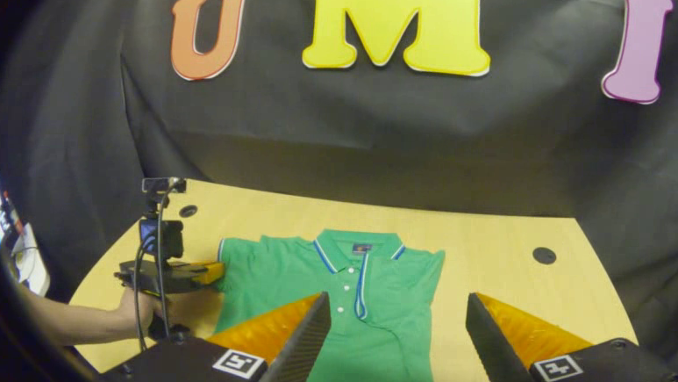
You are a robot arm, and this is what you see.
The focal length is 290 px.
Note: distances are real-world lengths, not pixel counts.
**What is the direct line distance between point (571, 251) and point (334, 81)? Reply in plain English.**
Just about 649 millimeters.

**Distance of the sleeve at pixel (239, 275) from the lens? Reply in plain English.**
About 487 millimeters from the camera.

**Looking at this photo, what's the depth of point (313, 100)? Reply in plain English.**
Maybe 532 millimeters.

